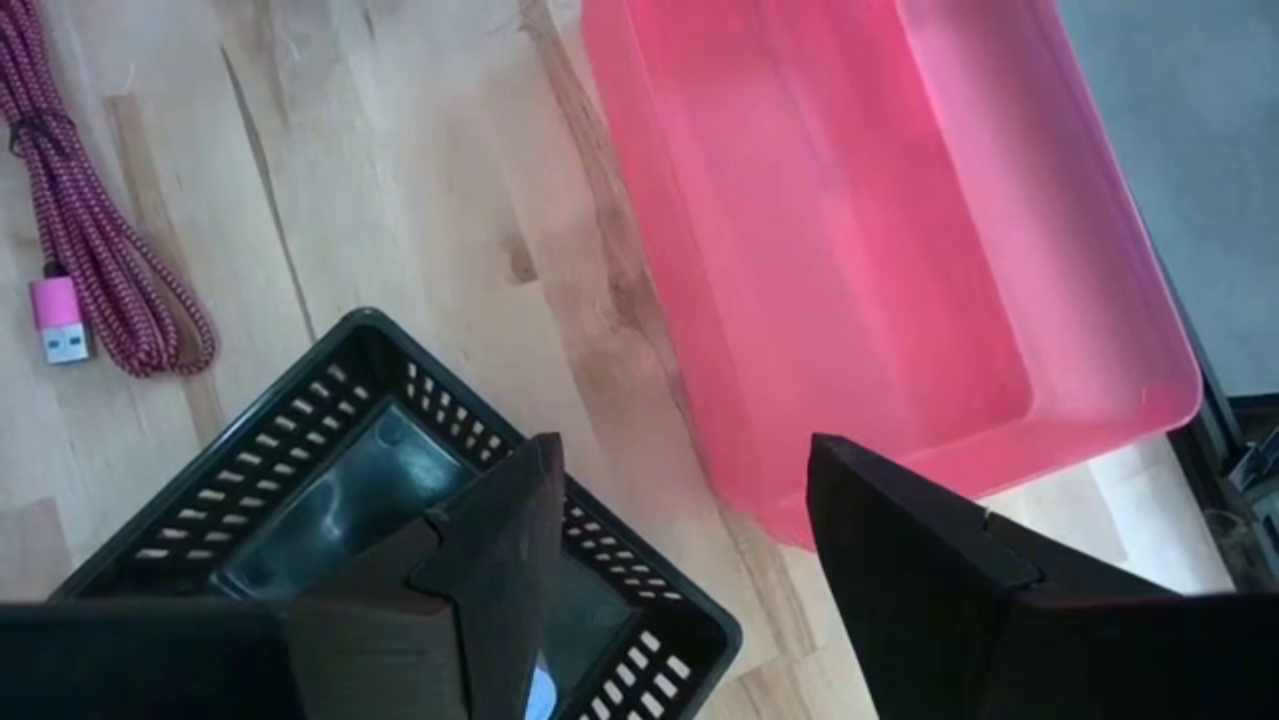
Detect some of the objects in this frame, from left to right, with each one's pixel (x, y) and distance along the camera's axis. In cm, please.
- pink braided USB cable: [112, 271]; 21.6 cm
- black plastic basket: [628, 637]; 23.8 cm
- pink plastic bin: [910, 231]; 30.8 cm

